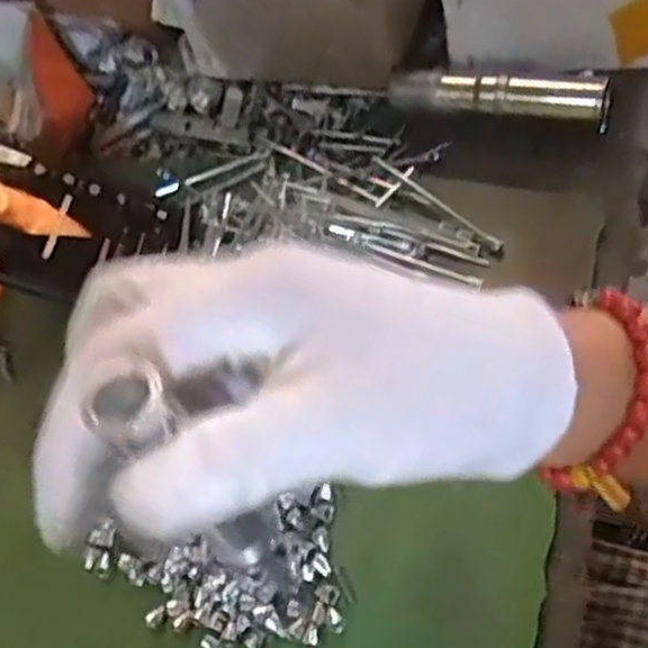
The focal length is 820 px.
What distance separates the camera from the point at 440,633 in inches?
12.80

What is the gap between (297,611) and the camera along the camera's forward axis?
1.117 feet

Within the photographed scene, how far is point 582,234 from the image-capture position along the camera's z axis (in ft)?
1.373

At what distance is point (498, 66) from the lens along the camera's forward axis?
48.8cm

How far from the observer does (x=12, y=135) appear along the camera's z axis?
1.553 feet

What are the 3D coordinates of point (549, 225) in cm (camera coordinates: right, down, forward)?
(11.9, -5.0, 42.9)

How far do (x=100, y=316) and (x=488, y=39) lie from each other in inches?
12.98

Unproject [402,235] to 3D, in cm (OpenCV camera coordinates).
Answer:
(4.3, -4.4, 44.0)

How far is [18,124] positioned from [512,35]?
266 millimetres

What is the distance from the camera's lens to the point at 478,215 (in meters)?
0.440

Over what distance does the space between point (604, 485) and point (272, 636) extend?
0.165 metres

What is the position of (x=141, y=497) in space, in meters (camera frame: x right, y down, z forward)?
(-0.037, 0.037, 0.172)

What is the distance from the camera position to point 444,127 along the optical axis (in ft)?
1.573

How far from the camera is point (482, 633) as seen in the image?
0.323 meters

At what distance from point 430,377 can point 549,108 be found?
0.297m

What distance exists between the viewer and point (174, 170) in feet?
1.677
